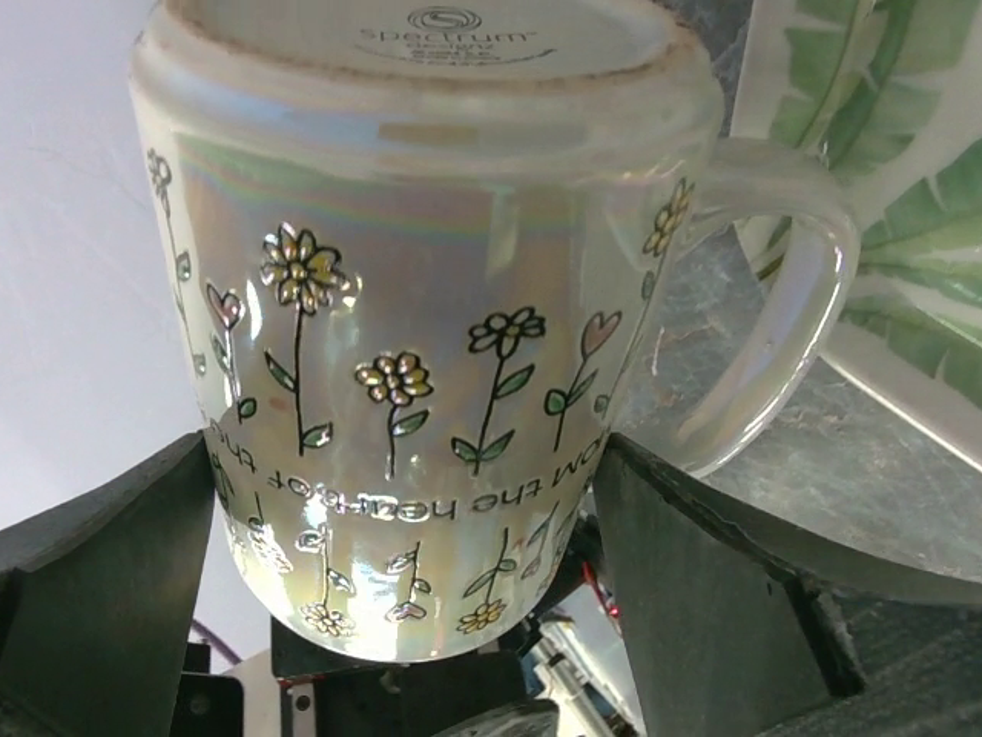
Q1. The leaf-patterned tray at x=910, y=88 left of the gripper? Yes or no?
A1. No.

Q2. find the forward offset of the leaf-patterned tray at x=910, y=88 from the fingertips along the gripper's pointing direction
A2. 2.7 centimeters in the pointing direction.

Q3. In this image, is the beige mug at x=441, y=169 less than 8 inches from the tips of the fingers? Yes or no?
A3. Yes.

